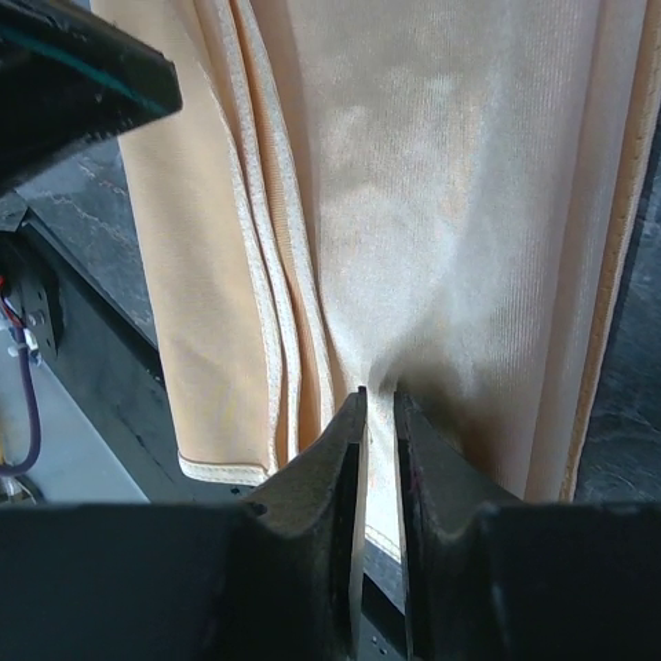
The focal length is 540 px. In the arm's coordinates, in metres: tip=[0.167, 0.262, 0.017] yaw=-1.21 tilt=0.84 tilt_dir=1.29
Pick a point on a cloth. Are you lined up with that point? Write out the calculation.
Cloth: pixel (386, 196)
Spot straight below the gripper: (397, 397)
Error right in the image ~ -0.003 m
Error up in the image ~ 0.055 m
Image right, in the arm's axes = (cos(yaw), sin(yaw)) = (cos(-1.21), sin(-1.21)) = (0.353, -0.936)
Image up, in the arm's axes = (-sin(yaw), cos(yaw)) = (0.936, 0.353)
Move = error right * image right + error up * image up = -0.003 * (0.353, -0.936) + 0.055 * (0.936, 0.353) = (0.050, 0.022) m
New position = tip + move = (0.167, 0.262) + (0.050, 0.022) = (0.217, 0.284) m
Length of the move = sqrt(0.050**2 + 0.022**2) = 0.055 m
Lined up (within 0.02 m)? 0.055 >= 0.02, so no
